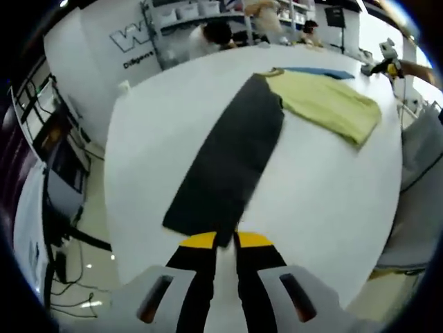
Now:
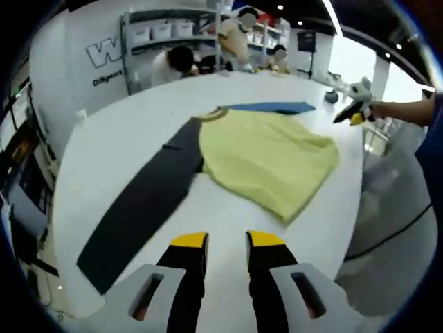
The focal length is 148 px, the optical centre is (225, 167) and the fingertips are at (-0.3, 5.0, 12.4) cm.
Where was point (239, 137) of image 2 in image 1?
[302, 88]
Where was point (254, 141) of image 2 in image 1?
[315, 93]
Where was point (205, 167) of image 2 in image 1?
[285, 104]
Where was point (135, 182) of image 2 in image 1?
[217, 127]
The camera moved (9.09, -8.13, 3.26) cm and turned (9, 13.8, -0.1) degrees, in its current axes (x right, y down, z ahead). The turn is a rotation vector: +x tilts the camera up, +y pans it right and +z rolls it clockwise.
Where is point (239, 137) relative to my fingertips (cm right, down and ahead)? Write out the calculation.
Same point in image 1: (302, 88)
Lens distortion: too large to triangulate
Depth ≈ 35.3 cm
Right of the camera ≈ 3.6 cm
Down from the camera ≈ -7.4 cm
From the fingertips = (right, down, depth) − fingertips = (3.6, -7.4, 35.3) − (-0.3, 5.0, 12.4) = (3.9, -12.4, 22.9) cm
Between the fingers? no
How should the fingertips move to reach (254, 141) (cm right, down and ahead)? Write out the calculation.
Same point in image 1: (315, 93)
Lens distortion: too large to triangulate
Depth ≈ 34.0 cm
Right of the camera ≈ 6.9 cm
Down from the camera ≈ -6.0 cm
From the fingertips = (right, down, depth) − fingertips = (6.9, -6.0, 34.0) − (-0.3, 5.0, 12.4) = (7.2, -11.0, 21.6) cm
Between the fingers? no
